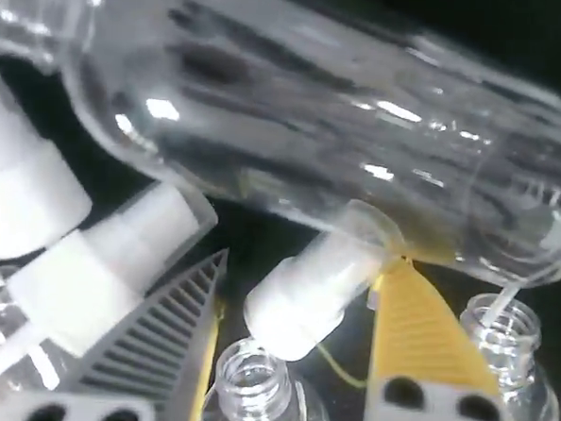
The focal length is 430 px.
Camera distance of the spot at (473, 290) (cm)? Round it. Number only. 14
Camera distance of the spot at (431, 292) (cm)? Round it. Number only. 11
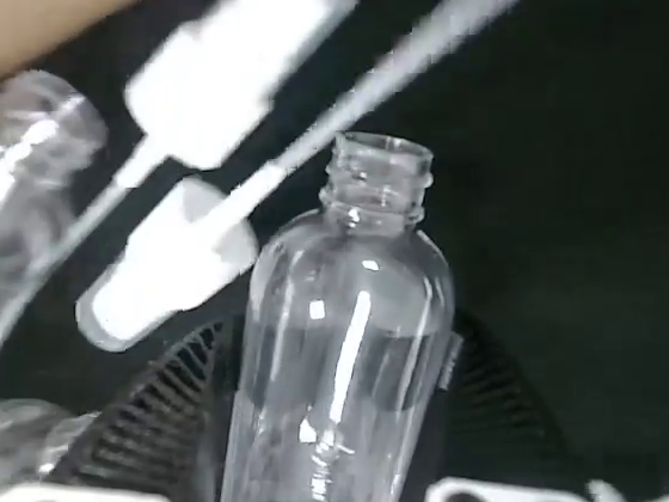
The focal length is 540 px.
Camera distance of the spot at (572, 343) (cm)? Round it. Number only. 13
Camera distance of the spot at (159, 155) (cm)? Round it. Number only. 13
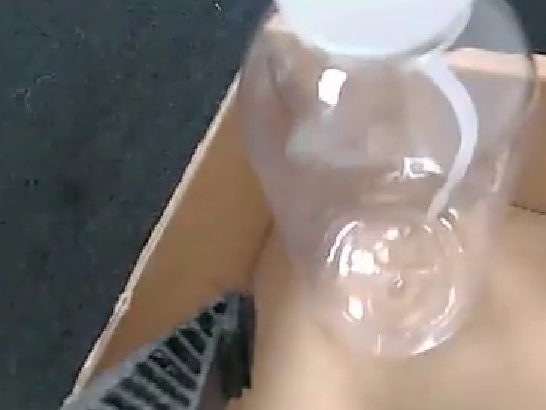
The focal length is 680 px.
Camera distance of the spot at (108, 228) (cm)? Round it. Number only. 19
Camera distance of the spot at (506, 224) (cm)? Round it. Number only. 17
